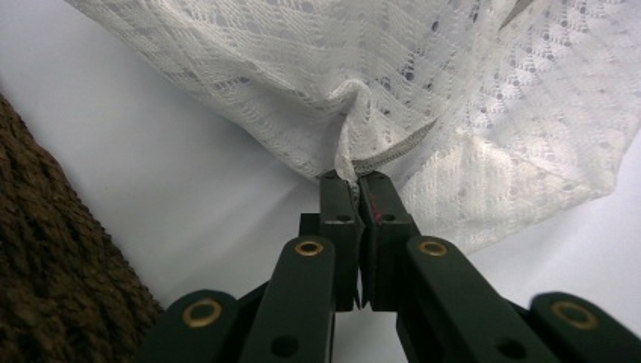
What's the distance from my viewpoint to the basket wall at x=53, y=265?
7.7 centimeters
distance camera the spot at x=310, y=142
9.9 centimeters
Tell me the distance from the viewpoint to the spot at x=421, y=256.
6.5 centimeters
In terms of distance to the camera, which is greater: the spot at x=516, y=254 or the spot at x=229, y=335?
The spot at x=516, y=254
Does the spot at x=392, y=304 fall at a range of less than 4 centimeters from the camera?
No
What's the straight distance from the basket wall at x=53, y=265 over to the spot at x=229, y=335?
5.5 centimeters
